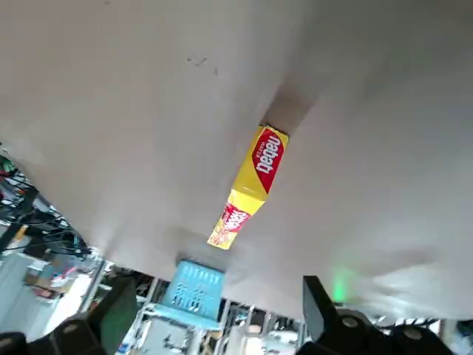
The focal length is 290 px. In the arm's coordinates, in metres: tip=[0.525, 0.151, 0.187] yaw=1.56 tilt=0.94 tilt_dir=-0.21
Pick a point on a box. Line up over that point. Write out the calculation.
Box: pixel (249, 185)
Spot straight below the gripper: (284, 63)
Gap right in the image ≈ -0.009 m
Gap up in the image ≈ -0.085 m
Image right, in the arm's axes = (cos(yaw), sin(yaw)) = (cos(1.56), sin(1.56)) = (0.011, 1.000)
Image up, in the arm's axes = (-sin(yaw), cos(yaw)) = (-1.000, 0.011)
Move = gap right × image right + gap up × image up = -0.009 × (0.011, 1.000) + (-0.085) × (-1.000, 0.011) = (0.085, -0.010) m
Target = tip + move = (0.525, 0.151) + (0.085, -0.010) = (0.610, 0.141) m
Length of the move = √(0.085² + (-0.010)²) = 0.086 m
Lined up before the move (within 0.02 m)? 0.086 ≥ 0.02, so no
